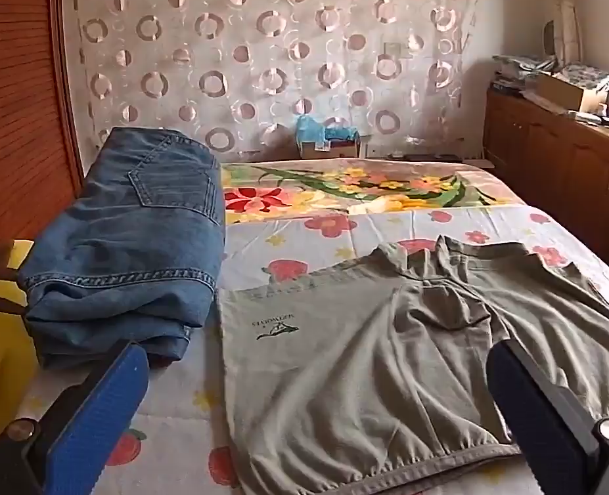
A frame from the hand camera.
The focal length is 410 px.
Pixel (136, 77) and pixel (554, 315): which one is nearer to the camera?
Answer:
pixel (554, 315)
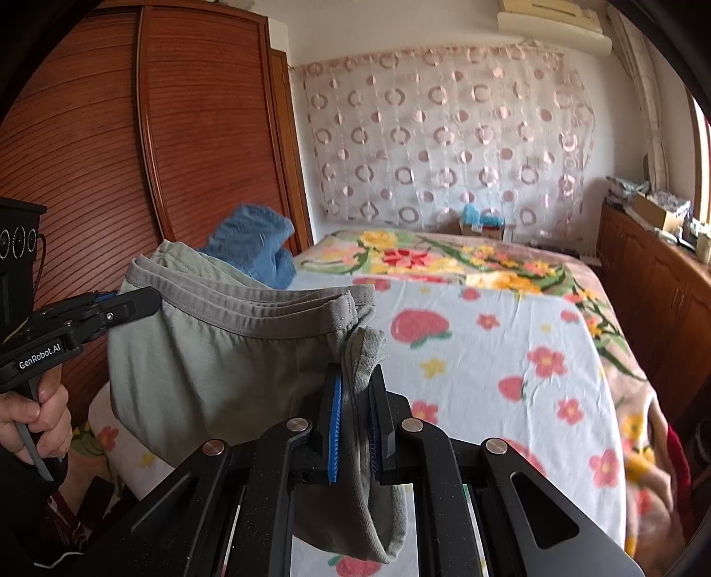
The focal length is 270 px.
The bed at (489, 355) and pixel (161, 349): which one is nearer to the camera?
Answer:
pixel (161, 349)
